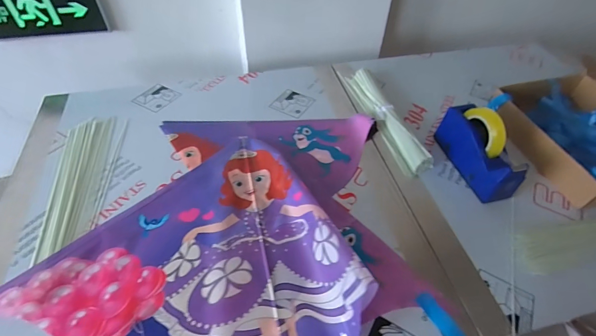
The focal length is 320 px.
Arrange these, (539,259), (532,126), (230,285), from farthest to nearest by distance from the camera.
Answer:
(532,126) > (539,259) > (230,285)

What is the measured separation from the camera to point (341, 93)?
0.897 m

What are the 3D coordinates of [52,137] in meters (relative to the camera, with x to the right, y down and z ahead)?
(-0.571, -0.070, 0.742)

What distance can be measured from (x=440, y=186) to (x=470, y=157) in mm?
86

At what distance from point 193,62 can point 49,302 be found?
0.823 metres

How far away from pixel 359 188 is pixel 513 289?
31.8cm

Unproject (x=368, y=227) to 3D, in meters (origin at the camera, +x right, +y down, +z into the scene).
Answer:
(0.135, 0.115, 0.615)

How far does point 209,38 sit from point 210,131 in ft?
1.493

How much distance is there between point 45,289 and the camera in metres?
0.514

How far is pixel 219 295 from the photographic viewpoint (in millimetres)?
519

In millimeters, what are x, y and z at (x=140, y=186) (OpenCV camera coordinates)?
(-328, 39, 663)

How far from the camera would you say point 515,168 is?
2.040 feet

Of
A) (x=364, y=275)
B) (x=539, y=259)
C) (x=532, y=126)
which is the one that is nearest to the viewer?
(x=364, y=275)

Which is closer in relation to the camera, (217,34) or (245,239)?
(245,239)

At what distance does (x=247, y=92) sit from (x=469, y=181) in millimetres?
594

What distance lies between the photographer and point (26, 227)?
586 millimetres

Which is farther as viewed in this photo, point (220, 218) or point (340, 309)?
point (220, 218)

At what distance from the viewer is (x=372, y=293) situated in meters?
0.468

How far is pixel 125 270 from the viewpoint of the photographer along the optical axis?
54.5cm

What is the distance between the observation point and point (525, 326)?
1.659 feet

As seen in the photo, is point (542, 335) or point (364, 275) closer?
point (364, 275)

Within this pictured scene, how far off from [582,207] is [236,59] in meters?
1.029

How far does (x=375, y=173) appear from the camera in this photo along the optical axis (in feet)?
2.289
